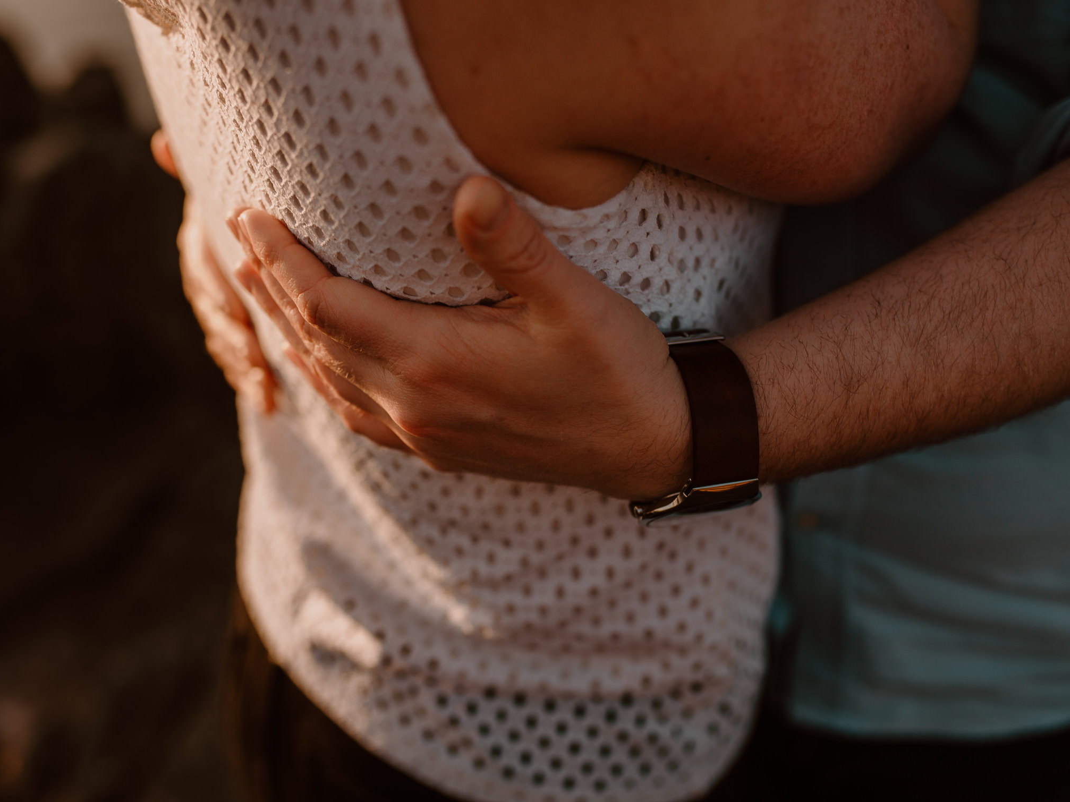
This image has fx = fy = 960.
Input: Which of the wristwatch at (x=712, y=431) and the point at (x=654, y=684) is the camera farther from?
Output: the point at (x=654, y=684)
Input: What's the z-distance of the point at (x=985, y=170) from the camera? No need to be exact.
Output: 18 inches
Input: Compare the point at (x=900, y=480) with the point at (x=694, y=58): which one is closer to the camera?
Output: the point at (x=694, y=58)
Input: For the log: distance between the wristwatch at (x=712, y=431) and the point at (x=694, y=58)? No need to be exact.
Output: 5 inches
